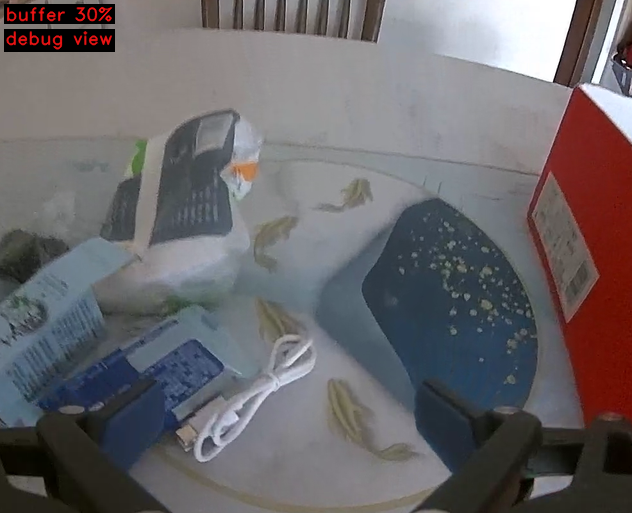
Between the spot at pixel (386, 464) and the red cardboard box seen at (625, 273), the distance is 14.2 cm.
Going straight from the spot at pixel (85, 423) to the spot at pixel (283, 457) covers 11.0 cm.
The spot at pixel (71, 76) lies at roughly 44.5 cm from the camera.
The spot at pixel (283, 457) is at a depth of 18.1 cm.
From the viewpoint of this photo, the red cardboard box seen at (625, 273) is 19.4 cm away.
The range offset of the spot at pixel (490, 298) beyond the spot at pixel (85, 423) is 17.4 cm.
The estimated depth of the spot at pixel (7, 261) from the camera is 20.5 cm.
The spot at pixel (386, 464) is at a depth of 18.3 cm.
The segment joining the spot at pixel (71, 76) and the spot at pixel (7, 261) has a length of 33.0 cm.
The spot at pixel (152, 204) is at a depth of 24.5 cm.
